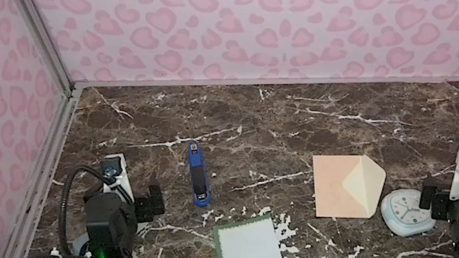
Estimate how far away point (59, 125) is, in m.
1.196
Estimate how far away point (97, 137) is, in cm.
112.1
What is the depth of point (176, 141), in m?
1.111
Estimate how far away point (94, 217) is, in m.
0.703
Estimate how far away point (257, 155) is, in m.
1.086
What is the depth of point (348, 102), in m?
1.185
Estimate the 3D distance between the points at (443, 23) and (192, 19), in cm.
61.8
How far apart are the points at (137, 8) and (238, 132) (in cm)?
38.2
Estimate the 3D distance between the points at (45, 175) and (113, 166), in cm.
39.7
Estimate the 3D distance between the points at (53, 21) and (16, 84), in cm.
17.9
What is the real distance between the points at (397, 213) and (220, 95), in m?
0.534
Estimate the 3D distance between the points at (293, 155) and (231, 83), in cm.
28.2
